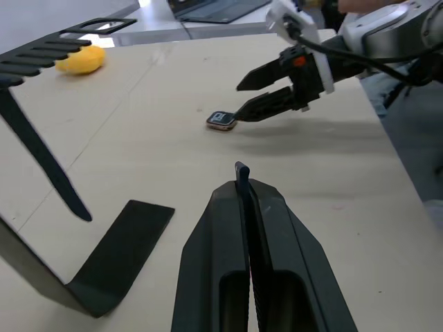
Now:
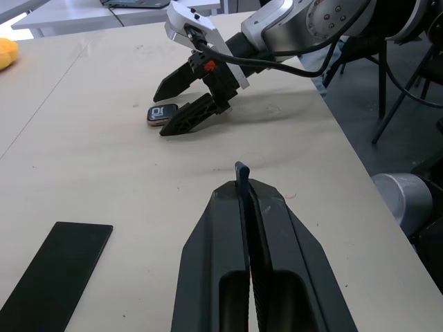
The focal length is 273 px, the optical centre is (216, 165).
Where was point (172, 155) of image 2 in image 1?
[229, 156]
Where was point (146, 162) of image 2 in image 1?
[206, 159]
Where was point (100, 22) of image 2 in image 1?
[170, 34]
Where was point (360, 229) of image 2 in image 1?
[404, 244]
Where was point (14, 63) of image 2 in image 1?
[101, 67]
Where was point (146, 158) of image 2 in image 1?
[207, 156]
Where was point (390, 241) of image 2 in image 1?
[435, 259]
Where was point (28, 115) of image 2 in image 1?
[110, 111]
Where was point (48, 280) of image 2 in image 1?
[121, 245]
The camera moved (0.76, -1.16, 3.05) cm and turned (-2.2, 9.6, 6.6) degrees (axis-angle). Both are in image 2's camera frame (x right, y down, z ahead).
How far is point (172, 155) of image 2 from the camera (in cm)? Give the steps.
In image 1: (229, 156)
Lens distortion: small
Without the rotation = (229, 156) rotated by (2.2, -9.6, -6.6) degrees = (181, 147)
Parallax in x = 181 - 172 = 9 px, too small to triangulate
Depth ≈ 30.4 cm
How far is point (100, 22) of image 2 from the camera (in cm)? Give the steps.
In image 1: (170, 34)
Lens distortion: small
Without the rotation = (170, 34) rotated by (2.2, -9.6, -6.6) degrees = (103, 23)
Parallax in x = 103 - 100 = 3 px, too small to triangulate
Depth ≈ 92.1 cm
